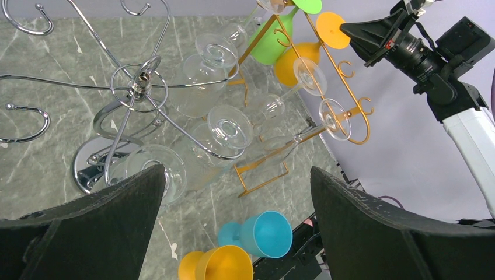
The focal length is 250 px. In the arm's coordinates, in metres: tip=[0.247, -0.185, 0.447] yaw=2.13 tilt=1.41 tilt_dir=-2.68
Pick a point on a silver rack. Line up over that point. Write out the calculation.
Silver rack: at (136, 95)
Spot straight below the gripper: (129, 243)
Gap right in the picture ≈ -0.061 m (measured parallel to the ground, though from here the point appears right of the landing spot)
Gap up in the picture ≈ 0.109 m
Picture right, in the arm's axes = (cos(yaw), sin(yaw)) = (cos(2.13), sin(2.13)) = (-0.531, 0.848)
Picture up, in the arm's axes = (-sin(yaw), cos(yaw)) = (-0.848, -0.531)
Move = gap right * picture right + gap up * picture up = -0.061 * (-0.531, 0.848) + 0.109 * (-0.848, -0.531) = (-0.060, -0.110) m
Target = tip + move = (0.247, -0.185) + (-0.060, -0.110) = (0.187, -0.295) m
Length of the move = sqrt((-0.060)^2 + (-0.110)^2) = 0.125 m
Lined up before moving (within 0.02 m)? 0.125 >= 0.02, so no
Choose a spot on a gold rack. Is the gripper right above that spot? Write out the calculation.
Gold rack: at (356, 111)
Spot straight below the gripper: (129, 243)
Gap right in the picture ≈ 0.275 m
Gap up in the picture ≈ 0.198 m
Picture right, in the arm's axes = (cos(yaw), sin(yaw)) = (cos(2.13), sin(2.13)) = (-0.531, 0.848)
Picture up, in the arm's axes = (-sin(yaw), cos(yaw)) = (-0.848, -0.531)
Move = gap right * picture right + gap up * picture up = 0.275 * (-0.531, 0.848) + 0.198 * (-0.848, -0.531) = (-0.314, 0.128) m
Target = tip + move = (0.247, -0.185) + (-0.314, 0.128) = (-0.067, -0.057) m
Length of the move = sqrt((-0.314)^2 + 0.128^2) = 0.339 m
Lined up (within 0.02 m)? 0.339 >= 0.02, so no
